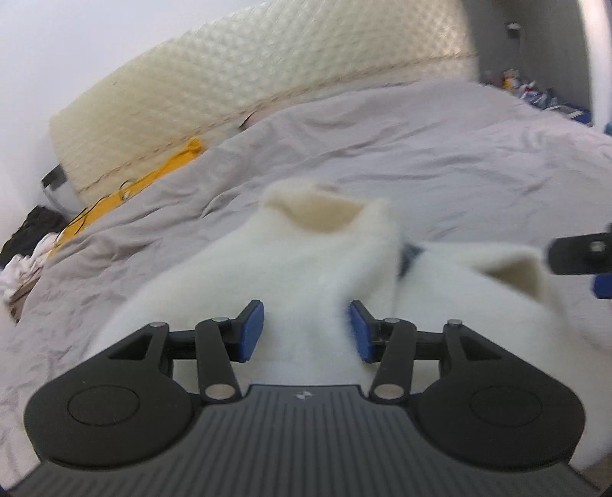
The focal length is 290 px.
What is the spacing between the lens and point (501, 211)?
1.138 ft

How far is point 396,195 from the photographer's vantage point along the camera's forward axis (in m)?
0.46

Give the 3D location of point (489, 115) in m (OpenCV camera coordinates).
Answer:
(0.487, -0.334, 0.597)

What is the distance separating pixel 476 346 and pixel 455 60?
1264 mm

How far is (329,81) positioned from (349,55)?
128 millimetres

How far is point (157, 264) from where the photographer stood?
50.6 cm

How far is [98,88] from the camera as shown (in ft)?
2.48

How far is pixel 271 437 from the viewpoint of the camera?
4.7 cm

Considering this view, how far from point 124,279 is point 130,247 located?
114 mm

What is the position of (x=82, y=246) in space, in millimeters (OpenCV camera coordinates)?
(-596, 14, 600)

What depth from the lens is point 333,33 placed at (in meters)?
0.82

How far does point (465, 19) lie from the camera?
0.81 metres

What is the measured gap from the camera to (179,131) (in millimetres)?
898

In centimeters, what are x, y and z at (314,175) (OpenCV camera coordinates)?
(1.9, -13.8, 60.0)

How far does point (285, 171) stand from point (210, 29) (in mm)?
646

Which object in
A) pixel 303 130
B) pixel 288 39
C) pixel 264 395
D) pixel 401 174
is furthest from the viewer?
pixel 288 39

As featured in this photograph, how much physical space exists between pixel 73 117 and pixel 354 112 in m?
1.05

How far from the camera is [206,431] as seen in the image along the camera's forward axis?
0.154ft

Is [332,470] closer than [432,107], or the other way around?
[332,470]

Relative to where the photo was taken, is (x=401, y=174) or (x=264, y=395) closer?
(x=264, y=395)

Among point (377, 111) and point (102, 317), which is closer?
point (102, 317)

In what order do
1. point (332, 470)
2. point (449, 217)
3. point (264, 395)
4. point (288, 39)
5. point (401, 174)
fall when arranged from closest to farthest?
point (332, 470), point (264, 395), point (449, 217), point (401, 174), point (288, 39)

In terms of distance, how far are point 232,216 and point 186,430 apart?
1.758 feet
